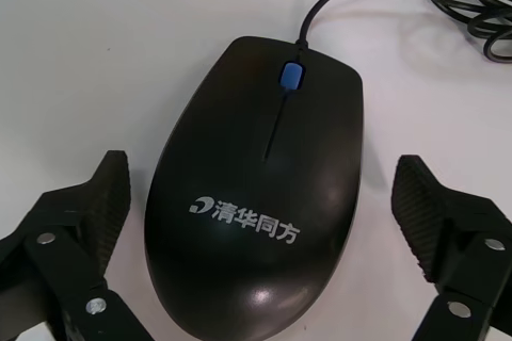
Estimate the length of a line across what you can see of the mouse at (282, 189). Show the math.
Physical span ≈ 6.2 cm
Edges: (163, 149), (353, 214)
Apparent span = √((353 − 163)² + (214 − 149)²) = 201 px
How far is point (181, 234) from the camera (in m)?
0.129
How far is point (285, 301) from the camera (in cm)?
12.6
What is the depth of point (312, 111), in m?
0.152
